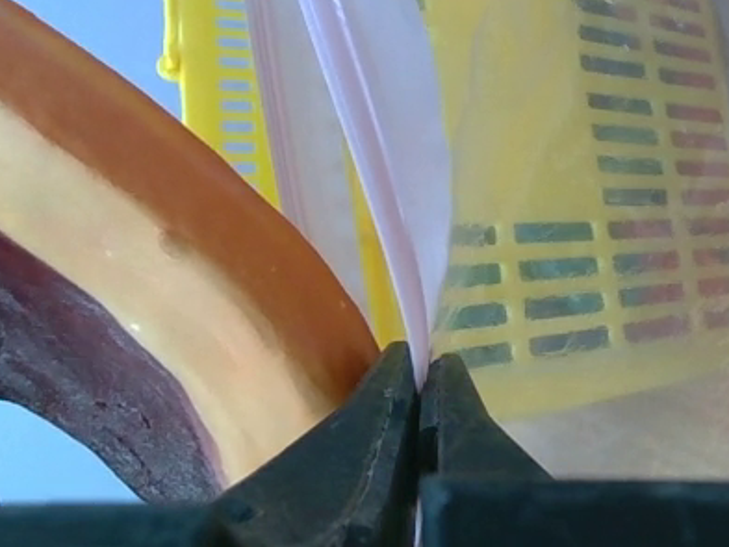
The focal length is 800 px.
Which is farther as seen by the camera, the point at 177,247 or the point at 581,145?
the point at 581,145

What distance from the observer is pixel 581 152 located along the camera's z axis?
326mm

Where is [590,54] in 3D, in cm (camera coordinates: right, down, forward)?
(10.0, -9.7, 34.2)

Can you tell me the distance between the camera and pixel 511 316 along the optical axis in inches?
11.55

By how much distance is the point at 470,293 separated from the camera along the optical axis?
0.940ft

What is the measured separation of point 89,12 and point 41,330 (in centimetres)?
66.1

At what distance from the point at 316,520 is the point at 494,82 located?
26.4 cm

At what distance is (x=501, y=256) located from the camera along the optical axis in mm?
297

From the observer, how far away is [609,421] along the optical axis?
500 millimetres

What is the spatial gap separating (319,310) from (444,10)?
0.673 feet

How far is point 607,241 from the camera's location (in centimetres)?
32.3

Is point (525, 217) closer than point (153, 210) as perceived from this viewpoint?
No

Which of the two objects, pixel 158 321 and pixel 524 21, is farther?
pixel 524 21

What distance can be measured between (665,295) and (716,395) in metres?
0.12

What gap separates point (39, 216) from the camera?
0.448 ft

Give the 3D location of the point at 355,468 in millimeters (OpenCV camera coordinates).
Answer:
(-1, 21, 89)

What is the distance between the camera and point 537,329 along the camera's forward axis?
0.977ft

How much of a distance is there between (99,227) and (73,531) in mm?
106

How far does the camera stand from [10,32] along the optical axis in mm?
134

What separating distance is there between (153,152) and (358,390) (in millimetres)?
52

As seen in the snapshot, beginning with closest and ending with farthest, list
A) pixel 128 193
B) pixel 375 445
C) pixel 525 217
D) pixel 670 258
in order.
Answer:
pixel 375 445
pixel 128 193
pixel 525 217
pixel 670 258

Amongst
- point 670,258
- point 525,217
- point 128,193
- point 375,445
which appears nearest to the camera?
point 375,445

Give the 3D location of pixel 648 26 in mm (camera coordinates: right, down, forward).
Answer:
(136, -118, 366)
